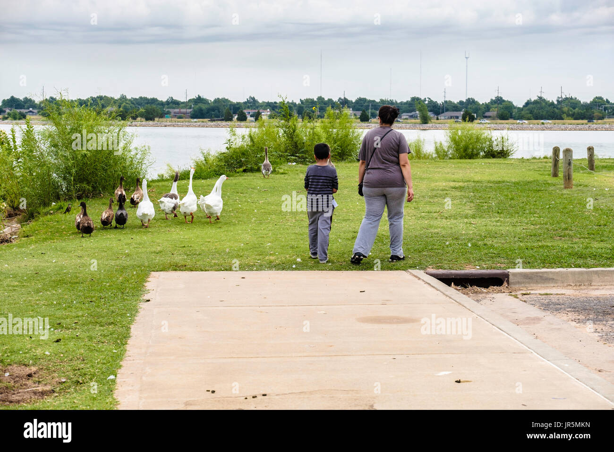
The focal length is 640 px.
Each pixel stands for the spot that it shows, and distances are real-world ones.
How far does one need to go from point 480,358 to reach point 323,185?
4445 mm

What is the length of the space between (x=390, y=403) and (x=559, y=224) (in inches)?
371

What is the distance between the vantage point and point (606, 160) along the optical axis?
1291 inches

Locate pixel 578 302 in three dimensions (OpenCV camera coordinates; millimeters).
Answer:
(3170, 897, 7520)

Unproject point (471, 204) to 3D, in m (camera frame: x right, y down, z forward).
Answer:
(4.14, -0.55, 16.20)

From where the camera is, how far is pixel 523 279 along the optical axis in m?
8.48

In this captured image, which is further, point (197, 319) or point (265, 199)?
point (265, 199)

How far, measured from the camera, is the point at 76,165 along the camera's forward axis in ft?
62.0

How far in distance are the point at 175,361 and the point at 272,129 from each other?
28.9m

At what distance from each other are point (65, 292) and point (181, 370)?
3.13 m

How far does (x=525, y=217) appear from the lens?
1373 cm

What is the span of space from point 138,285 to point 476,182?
15.9 m

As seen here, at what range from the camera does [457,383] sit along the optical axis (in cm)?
474

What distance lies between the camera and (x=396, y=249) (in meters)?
9.59

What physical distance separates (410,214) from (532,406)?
1042 centimetres

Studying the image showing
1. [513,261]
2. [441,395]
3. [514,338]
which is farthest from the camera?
[513,261]

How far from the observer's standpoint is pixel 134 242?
1151 centimetres

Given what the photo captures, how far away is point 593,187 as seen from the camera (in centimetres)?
1903

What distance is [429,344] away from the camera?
5699 mm

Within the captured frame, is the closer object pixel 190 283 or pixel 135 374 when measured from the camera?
pixel 135 374

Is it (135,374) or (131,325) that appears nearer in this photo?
(135,374)

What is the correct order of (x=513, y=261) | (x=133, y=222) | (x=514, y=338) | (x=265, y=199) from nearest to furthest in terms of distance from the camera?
(x=514, y=338)
(x=513, y=261)
(x=133, y=222)
(x=265, y=199)

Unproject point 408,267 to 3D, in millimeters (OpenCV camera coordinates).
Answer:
(1451, 596, 9172)
